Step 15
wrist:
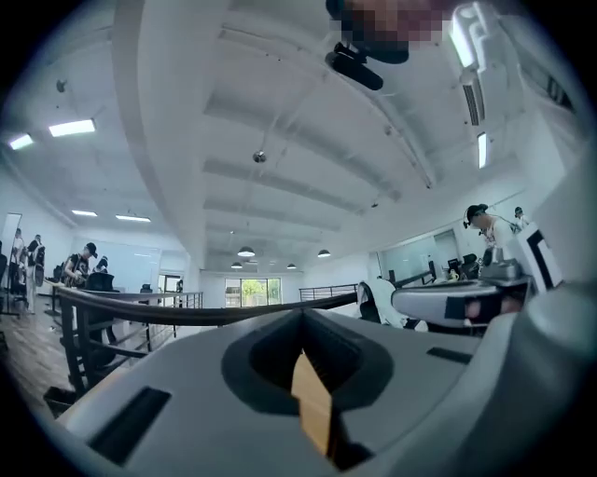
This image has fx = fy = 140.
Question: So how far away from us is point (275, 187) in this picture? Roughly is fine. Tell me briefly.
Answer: Somewhere near 332 cm.

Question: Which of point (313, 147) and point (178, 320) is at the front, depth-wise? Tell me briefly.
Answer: Point (178, 320) is in front.

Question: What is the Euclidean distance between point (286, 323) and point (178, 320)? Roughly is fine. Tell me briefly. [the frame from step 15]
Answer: About 74 cm, straight-line.

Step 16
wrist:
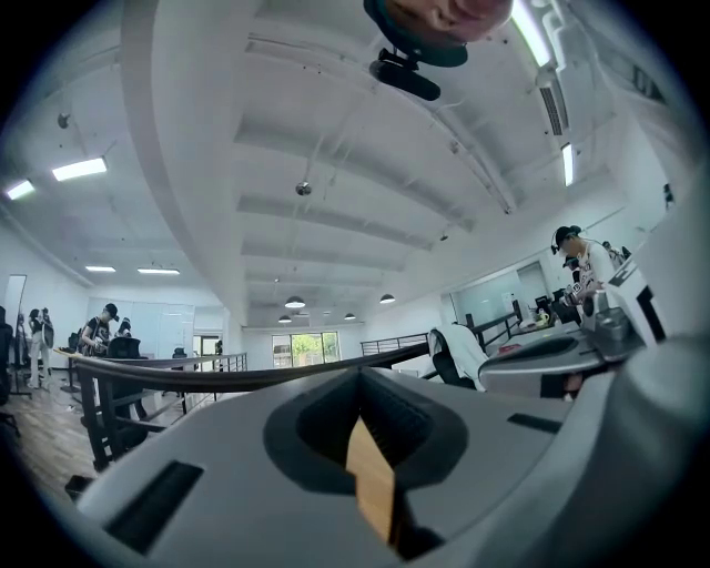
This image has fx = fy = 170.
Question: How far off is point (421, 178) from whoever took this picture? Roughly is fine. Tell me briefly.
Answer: Depth: 250 cm.

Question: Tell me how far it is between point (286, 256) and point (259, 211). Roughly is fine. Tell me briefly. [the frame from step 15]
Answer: 296 cm

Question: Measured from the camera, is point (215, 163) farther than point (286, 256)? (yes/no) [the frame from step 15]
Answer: no

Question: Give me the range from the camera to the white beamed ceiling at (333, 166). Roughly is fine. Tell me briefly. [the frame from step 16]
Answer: About 221 cm.

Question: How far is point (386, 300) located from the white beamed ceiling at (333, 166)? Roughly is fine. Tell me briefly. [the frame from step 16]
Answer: Around 396 cm.

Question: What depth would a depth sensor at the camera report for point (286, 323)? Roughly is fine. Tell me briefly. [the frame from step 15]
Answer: 9 cm, roughly.

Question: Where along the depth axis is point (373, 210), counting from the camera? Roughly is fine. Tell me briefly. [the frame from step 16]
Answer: The depth is 332 cm.

